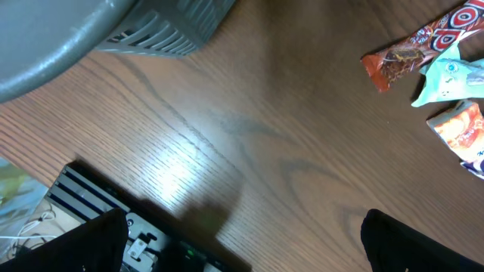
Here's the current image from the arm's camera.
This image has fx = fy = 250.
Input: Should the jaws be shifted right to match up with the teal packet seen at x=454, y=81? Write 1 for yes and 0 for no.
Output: 1
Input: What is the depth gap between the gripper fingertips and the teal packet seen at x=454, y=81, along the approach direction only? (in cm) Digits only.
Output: 21.2
